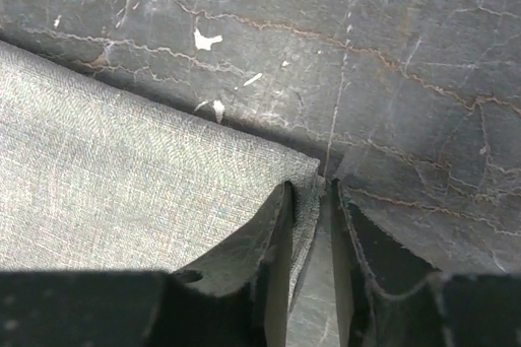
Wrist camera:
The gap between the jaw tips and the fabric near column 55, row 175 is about 10.5 cm.
